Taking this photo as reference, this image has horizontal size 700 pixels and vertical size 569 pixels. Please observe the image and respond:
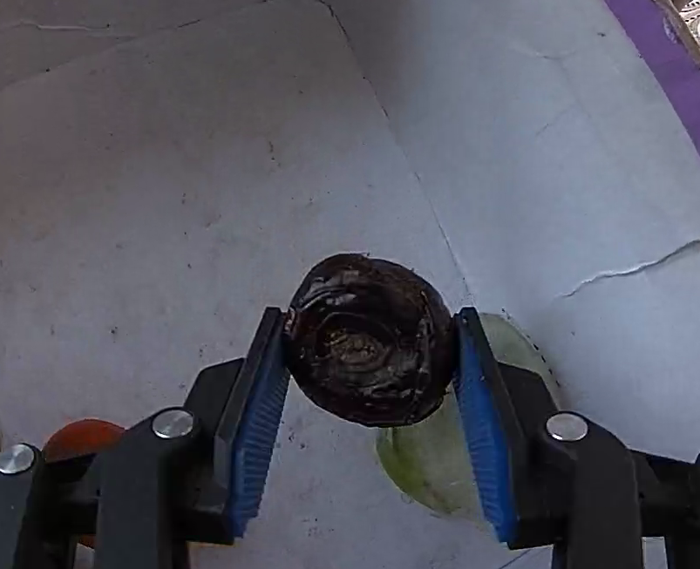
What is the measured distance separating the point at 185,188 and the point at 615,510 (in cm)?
16.0

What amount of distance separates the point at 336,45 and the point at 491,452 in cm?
16.8

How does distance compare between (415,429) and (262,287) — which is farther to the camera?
(262,287)

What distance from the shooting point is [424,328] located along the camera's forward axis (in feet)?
0.377

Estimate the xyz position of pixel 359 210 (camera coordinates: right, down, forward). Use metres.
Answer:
(0.003, -0.026, 0.188)

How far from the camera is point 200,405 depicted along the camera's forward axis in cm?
9.3

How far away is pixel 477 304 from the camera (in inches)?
7.50

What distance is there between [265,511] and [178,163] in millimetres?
121

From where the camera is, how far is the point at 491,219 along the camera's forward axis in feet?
0.562

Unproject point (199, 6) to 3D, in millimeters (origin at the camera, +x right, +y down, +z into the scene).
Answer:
(-59, -104, 180)

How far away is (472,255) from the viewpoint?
0.611ft

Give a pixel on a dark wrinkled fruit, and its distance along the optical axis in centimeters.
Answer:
[368, 356], 11.5 centimeters

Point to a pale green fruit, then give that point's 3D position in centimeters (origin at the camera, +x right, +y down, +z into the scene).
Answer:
(429, 461), at (2.1, 4.9, 14.2)

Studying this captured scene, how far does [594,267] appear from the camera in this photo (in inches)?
5.56

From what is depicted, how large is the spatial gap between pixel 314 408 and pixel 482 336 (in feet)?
0.257

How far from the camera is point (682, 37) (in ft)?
0.293

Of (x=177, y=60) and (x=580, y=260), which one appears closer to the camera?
(x=580, y=260)

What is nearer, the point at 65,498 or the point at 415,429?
the point at 65,498

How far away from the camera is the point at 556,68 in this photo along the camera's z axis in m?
0.122
